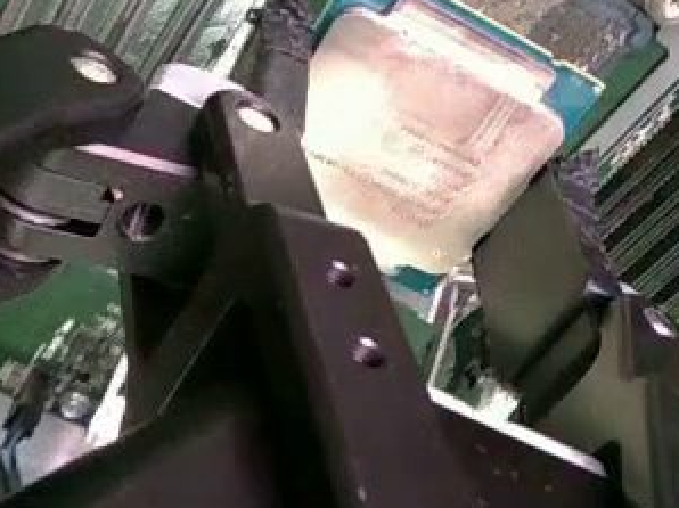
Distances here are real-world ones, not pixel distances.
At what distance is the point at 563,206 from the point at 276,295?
73 mm

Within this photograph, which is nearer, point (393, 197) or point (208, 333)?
point (208, 333)

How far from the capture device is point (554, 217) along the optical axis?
14.1 centimetres

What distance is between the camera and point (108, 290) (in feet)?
0.706

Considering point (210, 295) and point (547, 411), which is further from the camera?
point (547, 411)

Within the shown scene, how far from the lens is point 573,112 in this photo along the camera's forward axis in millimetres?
145

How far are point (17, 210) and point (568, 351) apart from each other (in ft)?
0.243

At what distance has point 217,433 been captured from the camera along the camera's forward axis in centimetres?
7.2

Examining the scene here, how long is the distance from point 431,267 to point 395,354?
85mm

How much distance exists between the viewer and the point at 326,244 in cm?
8.7

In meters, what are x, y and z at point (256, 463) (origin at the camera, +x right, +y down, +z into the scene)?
(-0.006, 0.016, 0.072)

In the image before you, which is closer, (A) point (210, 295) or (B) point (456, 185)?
(A) point (210, 295)

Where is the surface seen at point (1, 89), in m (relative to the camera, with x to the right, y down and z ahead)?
(-0.035, -0.017, 0.091)

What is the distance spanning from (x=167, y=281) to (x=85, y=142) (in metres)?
0.021

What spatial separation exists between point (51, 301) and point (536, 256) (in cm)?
12.7

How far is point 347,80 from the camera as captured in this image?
0.138m

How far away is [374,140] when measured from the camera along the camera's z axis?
0.144m

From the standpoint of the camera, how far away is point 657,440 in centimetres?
9.1

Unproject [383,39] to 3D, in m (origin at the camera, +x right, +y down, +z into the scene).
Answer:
(0.007, -0.032, 0.134)

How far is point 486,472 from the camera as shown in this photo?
0.084 metres

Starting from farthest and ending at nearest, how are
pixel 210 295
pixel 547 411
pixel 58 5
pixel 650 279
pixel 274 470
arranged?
pixel 650 279 → pixel 58 5 → pixel 547 411 → pixel 210 295 → pixel 274 470

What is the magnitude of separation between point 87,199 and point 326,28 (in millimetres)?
51

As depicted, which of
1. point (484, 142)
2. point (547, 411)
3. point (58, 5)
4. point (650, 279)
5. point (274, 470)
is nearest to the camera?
point (274, 470)
